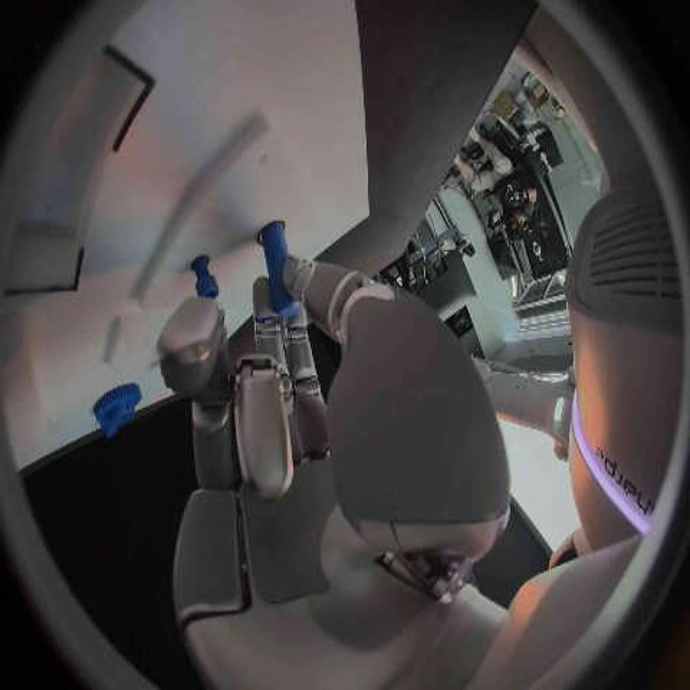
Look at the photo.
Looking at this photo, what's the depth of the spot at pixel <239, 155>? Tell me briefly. Around 6.3 cm.
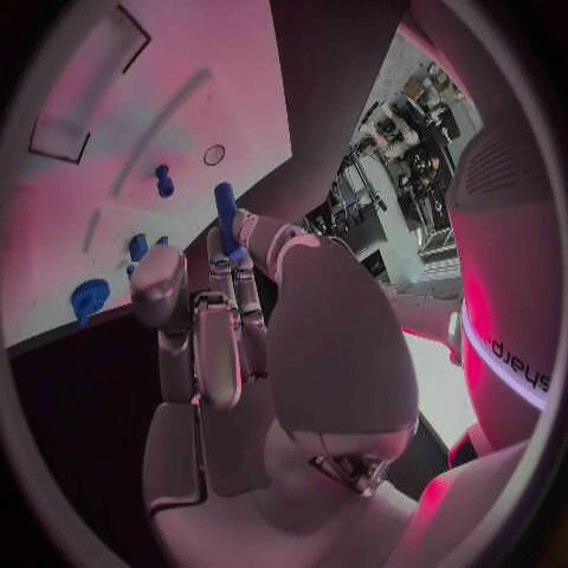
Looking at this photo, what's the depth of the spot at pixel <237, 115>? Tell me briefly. Around 10.5 cm.
